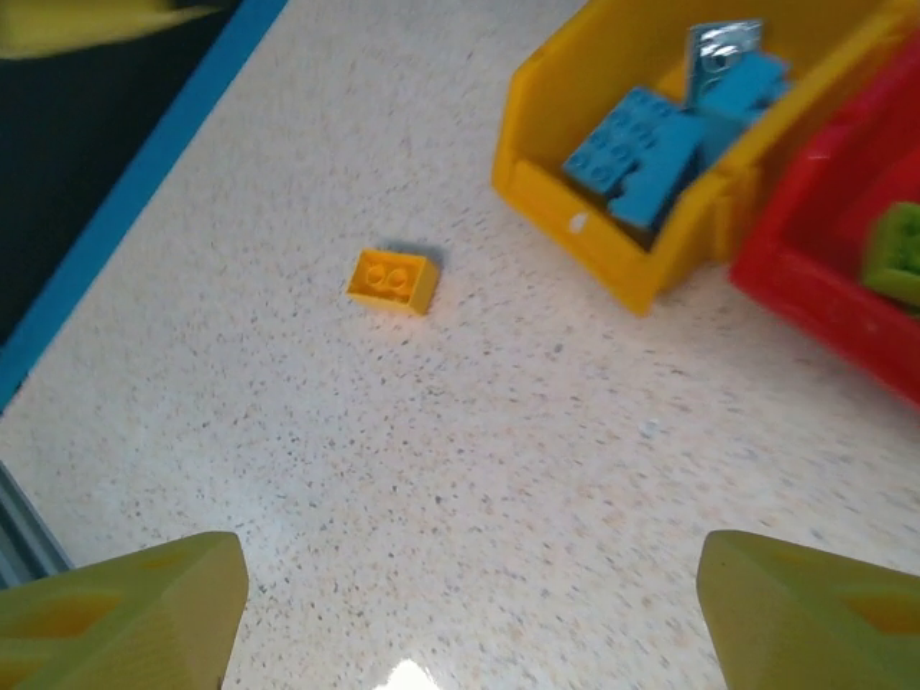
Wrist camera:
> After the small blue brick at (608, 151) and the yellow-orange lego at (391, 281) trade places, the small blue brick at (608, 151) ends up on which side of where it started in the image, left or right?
left
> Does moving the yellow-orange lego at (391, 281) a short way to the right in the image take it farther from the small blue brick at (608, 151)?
no
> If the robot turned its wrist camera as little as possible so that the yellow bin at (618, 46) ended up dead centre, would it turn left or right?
right
